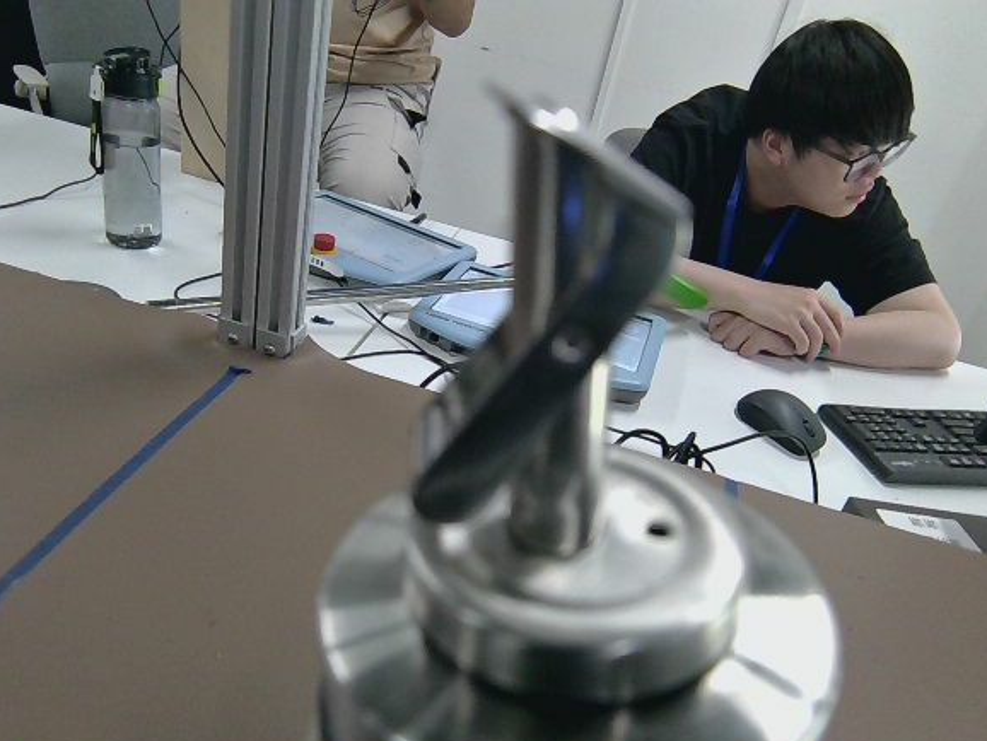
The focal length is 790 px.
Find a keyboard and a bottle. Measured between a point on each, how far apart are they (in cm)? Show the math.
Keyboard: pixel (926, 448), depth ≈ 92.3 cm
Bottle: pixel (125, 77), depth ≈ 91.7 cm
Offset in the image plane ≈ 103.0 cm
Depth offset = 92.3 - 91.7 = 0.6 cm
Straight-line distance = sqrt(offset in the image plane^2 + depth offset^2) = sqrt(103.0^2 + 0.6^2) = 103.0 cm
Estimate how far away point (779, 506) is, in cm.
61.4
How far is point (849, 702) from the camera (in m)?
0.46
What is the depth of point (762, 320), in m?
1.06
